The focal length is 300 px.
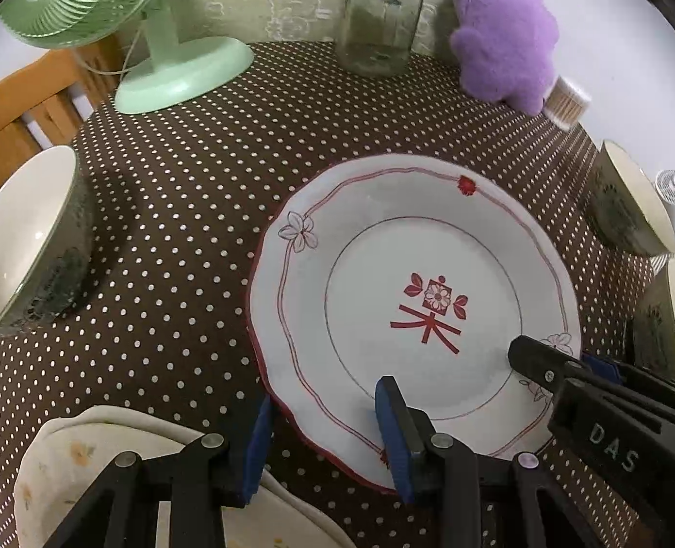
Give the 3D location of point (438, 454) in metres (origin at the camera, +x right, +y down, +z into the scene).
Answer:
(0.028, 0.047, 0.065)

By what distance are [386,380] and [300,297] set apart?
0.051 m

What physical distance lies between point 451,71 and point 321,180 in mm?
305

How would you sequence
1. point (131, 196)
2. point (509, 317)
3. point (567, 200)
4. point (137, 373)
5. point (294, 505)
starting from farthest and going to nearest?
point (567, 200) → point (131, 196) → point (509, 317) → point (137, 373) → point (294, 505)

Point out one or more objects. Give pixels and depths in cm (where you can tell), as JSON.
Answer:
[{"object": "brown dotted cloth", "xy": [204, 175], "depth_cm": 18.6}, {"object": "green fan", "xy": [166, 51]}, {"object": "bowl", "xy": [25, 244]}, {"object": "purple plush toy", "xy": [505, 31]}, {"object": "toothpick pot", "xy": [563, 101]}, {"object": "glass jar", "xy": [378, 21]}]

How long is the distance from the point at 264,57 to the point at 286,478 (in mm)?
391

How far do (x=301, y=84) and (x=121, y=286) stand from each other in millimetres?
235

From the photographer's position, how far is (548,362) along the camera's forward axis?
102mm

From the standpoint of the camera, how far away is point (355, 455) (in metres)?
0.100

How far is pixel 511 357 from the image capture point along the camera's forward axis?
0.131m

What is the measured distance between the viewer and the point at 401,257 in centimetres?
15.6

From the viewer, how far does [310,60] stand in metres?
0.274

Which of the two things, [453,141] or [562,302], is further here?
[453,141]

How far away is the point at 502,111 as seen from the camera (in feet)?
0.888

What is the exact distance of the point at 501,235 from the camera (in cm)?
15.9

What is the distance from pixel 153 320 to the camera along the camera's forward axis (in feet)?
0.457

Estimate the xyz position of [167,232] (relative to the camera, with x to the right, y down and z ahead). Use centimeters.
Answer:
(-10.5, -2.9, 16.4)

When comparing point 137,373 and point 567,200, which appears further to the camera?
point 567,200
